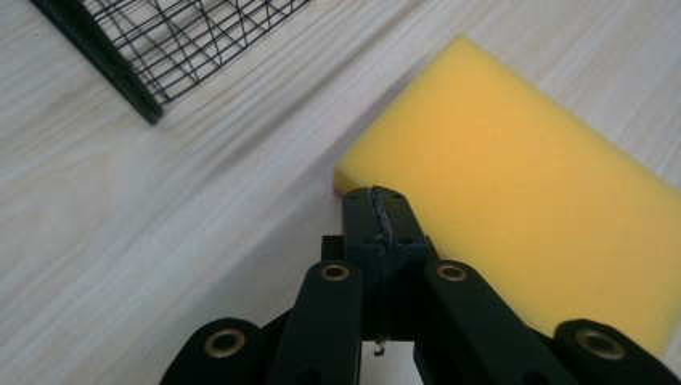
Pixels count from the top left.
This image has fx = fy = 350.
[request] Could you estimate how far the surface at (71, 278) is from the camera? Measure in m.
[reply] About 0.122 m.
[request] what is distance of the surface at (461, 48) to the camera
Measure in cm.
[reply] About 14.3 cm.
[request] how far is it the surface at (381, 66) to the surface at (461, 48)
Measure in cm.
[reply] About 3.4 cm.
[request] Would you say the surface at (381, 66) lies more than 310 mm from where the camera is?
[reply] No.
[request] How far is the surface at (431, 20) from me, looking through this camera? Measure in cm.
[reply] About 16.4 cm.
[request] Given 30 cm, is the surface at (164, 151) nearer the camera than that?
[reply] Yes.
